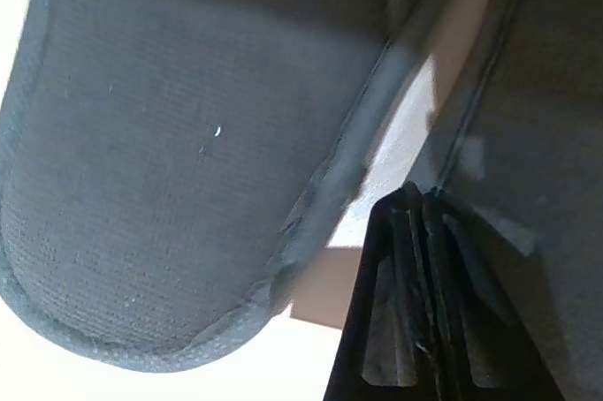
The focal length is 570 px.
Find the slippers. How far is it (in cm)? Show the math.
Position in the image: (156, 177)
Endpoints: (13, 66), (369, 155)
Size in the image = sqrt((369 - 13)^2 + (155 - 66)^2) = 367 px
True size: about 8.2 cm
Distance from the camera = focal length * true size / size in the image = 570 * 8.2 / 367 = 12.7 cm
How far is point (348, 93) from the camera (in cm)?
13.3
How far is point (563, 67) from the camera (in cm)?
13.4
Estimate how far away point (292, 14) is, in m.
0.126
